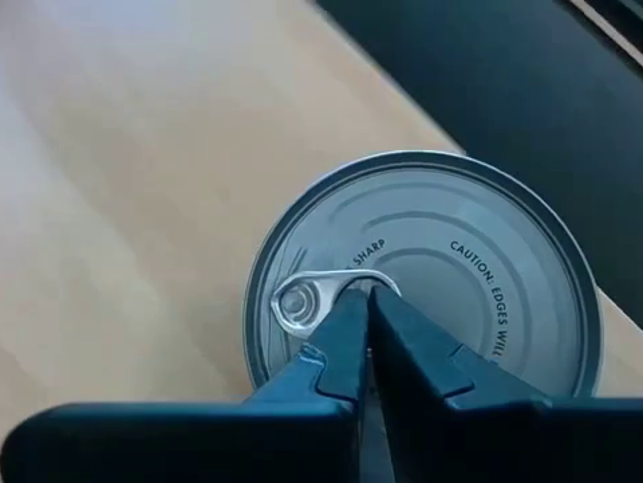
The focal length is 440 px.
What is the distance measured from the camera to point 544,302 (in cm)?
12.0

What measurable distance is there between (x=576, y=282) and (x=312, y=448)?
11.2 cm

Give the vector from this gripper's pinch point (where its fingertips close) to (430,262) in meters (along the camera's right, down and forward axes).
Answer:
(0.016, -0.013, 0.013)

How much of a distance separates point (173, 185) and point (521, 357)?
17.6 cm

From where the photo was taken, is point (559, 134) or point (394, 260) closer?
point (394, 260)

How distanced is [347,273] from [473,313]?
0.124 ft

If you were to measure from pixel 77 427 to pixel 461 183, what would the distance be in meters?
0.110

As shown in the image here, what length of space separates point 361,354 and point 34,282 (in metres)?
0.204

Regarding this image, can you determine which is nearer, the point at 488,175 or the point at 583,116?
the point at 488,175

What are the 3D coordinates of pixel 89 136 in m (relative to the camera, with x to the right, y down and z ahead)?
(-0.118, -0.054, 0.226)

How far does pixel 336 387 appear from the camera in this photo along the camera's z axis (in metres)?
0.061

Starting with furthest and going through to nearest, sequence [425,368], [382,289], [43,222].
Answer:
[43,222], [382,289], [425,368]

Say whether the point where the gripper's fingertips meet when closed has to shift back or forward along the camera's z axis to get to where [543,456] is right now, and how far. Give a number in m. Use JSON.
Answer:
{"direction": "back", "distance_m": 0.073}

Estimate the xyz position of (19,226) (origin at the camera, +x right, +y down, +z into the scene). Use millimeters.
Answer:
(-149, -8, 219)

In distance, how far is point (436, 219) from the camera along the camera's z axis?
122 millimetres

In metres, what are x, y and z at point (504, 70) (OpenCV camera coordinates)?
(0.112, -0.104, 0.262)

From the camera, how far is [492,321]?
12.0cm

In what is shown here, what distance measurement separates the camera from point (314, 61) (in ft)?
0.766

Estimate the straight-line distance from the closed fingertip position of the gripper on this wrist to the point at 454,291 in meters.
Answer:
0.027

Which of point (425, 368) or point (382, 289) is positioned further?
point (382, 289)

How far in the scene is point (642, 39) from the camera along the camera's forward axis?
25.9 centimetres

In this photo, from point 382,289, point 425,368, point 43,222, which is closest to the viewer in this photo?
point 425,368

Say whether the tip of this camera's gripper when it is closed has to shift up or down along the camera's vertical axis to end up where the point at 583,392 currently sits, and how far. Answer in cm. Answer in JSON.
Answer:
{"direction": "down", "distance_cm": 2.3}

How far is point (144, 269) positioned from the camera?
21.3 cm

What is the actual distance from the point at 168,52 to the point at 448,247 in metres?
0.191

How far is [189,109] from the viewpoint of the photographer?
0.749 feet

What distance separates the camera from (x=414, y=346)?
74mm
